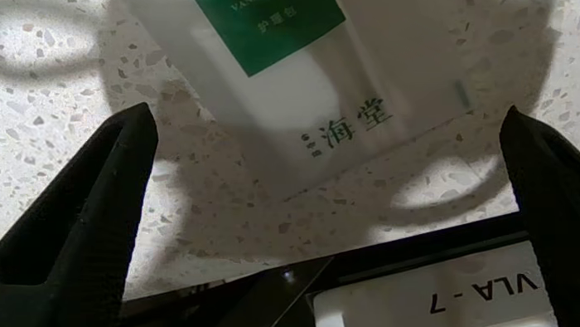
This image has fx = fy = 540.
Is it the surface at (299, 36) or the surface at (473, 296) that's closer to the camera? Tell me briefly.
The surface at (299, 36) is nearer.
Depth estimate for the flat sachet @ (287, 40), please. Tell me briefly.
It's 140 millimetres away.
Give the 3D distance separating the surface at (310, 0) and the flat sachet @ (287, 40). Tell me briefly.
roughly 12 millimetres
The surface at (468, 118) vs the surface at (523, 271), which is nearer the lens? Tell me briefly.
The surface at (468, 118) sits closer.
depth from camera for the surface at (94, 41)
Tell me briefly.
Around 139 millimetres.
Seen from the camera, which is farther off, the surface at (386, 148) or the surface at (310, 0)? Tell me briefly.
Farther: the surface at (386, 148)
